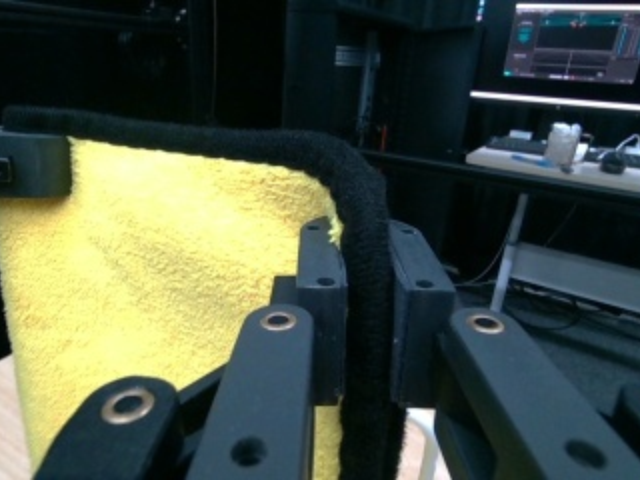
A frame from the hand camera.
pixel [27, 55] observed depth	1058 mm.
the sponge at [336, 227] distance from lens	Not found.
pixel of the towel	[159, 291]
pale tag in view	No.
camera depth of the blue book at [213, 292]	Not in the image.
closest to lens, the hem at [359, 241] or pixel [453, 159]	The hem at [359, 241].
